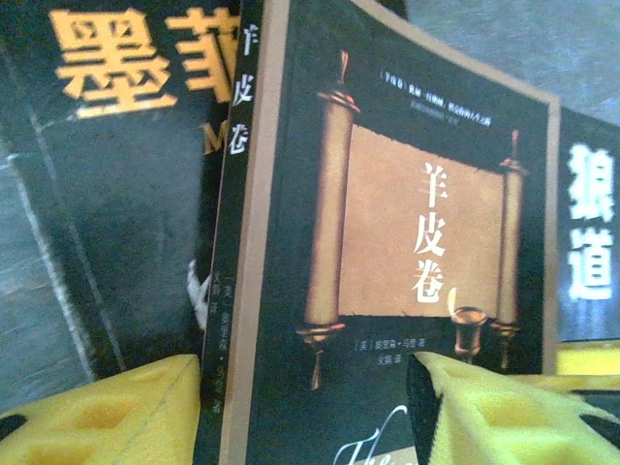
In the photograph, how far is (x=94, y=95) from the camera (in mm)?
108

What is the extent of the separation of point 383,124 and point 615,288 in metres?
0.223

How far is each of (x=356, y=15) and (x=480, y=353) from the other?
126 millimetres

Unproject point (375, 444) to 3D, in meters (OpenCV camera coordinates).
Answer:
(0.021, 0.063, 0.113)

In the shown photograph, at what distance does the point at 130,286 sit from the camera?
0.365 ft

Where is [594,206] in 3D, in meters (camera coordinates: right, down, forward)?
(0.176, -0.016, 0.230)

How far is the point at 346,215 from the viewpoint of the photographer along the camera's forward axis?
0.361ft

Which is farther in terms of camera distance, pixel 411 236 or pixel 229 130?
pixel 411 236

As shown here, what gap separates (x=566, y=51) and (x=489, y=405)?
0.278m

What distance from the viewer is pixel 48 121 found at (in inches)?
4.04

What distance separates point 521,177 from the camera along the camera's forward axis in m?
0.159

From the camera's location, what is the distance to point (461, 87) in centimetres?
14.0

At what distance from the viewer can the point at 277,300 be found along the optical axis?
0.096 metres

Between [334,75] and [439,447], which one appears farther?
[334,75]

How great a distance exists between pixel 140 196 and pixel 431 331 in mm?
103

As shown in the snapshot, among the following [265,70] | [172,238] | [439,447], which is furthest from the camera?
[172,238]

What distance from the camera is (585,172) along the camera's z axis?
22.6 centimetres
